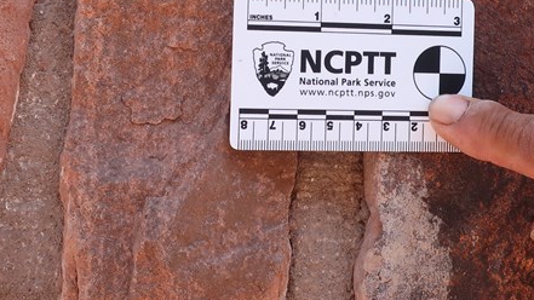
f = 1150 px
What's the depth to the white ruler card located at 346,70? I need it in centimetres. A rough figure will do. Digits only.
41
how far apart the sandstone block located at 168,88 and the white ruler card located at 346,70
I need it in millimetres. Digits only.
63
